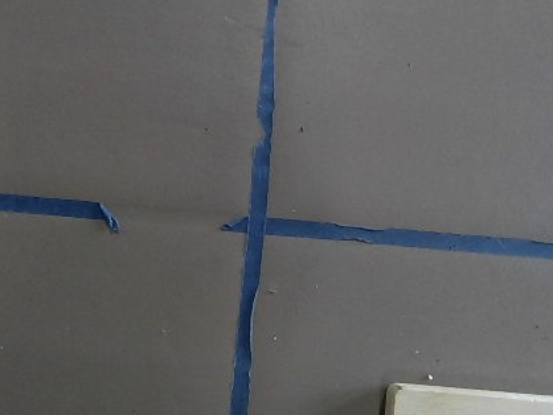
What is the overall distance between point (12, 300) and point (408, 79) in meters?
0.262

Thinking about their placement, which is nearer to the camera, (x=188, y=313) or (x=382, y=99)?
(x=188, y=313)

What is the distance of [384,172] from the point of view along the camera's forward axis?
1.193ft

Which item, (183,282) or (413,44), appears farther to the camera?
(413,44)

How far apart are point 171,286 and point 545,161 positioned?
0.231 meters

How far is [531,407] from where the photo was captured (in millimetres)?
344

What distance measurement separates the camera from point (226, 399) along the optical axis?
34.0 cm

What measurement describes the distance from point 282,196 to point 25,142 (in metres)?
0.151

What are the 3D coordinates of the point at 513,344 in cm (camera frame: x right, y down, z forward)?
(13.6, 7.9, 36.1)

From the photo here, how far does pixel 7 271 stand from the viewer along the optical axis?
0.335 m

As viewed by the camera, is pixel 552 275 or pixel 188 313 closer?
pixel 188 313

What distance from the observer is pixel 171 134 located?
0.353 meters

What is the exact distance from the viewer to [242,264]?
0.349 m

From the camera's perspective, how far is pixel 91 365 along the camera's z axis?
0.335 m

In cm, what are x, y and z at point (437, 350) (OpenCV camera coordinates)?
(9.2, 8.2, 35.6)

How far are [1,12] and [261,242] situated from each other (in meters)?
0.202

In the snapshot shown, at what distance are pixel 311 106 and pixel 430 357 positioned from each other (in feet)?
0.526

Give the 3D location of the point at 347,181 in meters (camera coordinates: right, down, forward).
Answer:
(0.041, -0.015, 0.361)

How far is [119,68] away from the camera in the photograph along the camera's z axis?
0.354 metres

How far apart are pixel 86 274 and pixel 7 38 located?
145mm

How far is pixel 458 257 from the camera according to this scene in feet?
1.191
